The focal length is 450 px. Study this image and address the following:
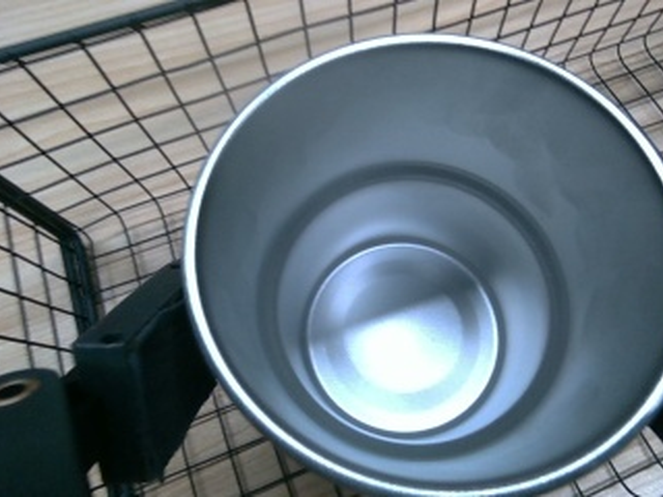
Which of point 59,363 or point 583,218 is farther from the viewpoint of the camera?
point 59,363

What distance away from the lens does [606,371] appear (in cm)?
7.4

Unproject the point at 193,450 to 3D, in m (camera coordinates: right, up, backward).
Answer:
(-0.041, -0.061, -0.138)

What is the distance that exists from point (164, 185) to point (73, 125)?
2.00 inches

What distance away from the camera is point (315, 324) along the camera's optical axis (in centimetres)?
13.8

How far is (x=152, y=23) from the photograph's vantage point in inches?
4.52

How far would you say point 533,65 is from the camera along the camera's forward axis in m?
0.08

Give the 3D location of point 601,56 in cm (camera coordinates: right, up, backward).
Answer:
(11.5, 8.1, -18.2)

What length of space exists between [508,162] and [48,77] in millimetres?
194

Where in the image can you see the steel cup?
(438, 270)

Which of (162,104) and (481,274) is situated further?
(162,104)

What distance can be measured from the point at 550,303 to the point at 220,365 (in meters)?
0.08

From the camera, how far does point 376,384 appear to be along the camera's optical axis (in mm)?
132

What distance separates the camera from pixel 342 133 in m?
0.10

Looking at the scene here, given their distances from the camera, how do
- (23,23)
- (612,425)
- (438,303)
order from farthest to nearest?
(23,23) > (438,303) > (612,425)

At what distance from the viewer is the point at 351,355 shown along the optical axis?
136 mm

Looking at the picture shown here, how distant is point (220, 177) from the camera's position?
0.251 ft

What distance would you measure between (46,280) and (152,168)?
0.05 m
